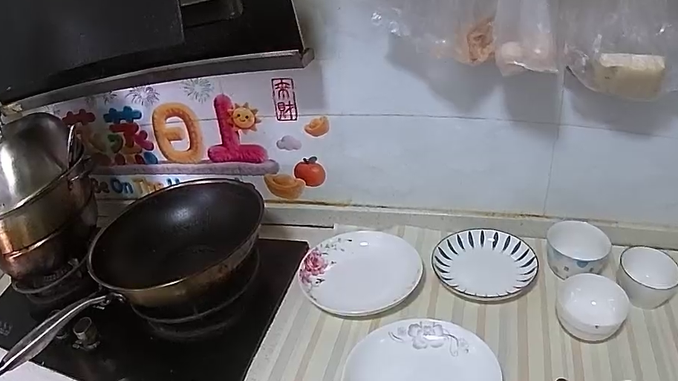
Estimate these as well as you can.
Query: Suppose the black wok at <176, 241> moved straight down the image without any sideways drift. Would it end up in the right half of the frame?
Result: no
Query: If you guide a person facing the camera toward the blue-striped plate at <486, 264> by clock directions, with 12 straight ahead, is it closer to 3 o'clock or 9 o'clock?
Result: 9 o'clock
